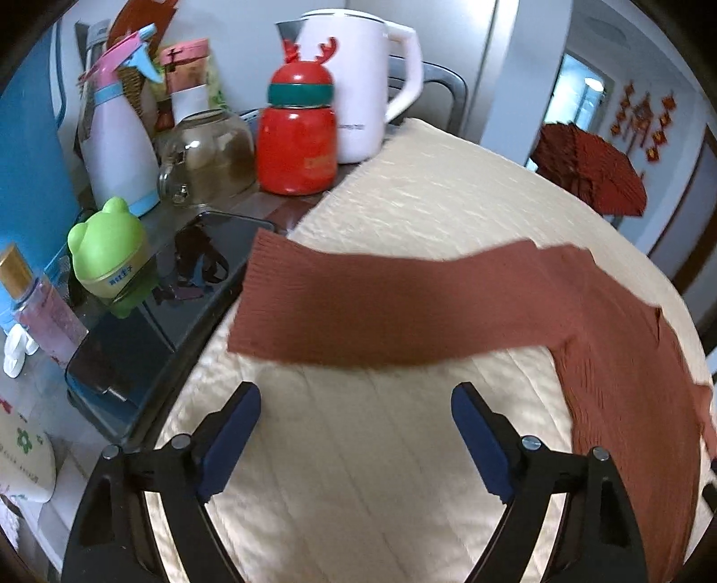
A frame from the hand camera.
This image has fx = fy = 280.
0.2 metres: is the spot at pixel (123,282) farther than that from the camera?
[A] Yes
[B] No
B
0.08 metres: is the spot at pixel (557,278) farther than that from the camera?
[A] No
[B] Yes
B
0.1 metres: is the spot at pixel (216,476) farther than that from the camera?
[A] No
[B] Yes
A
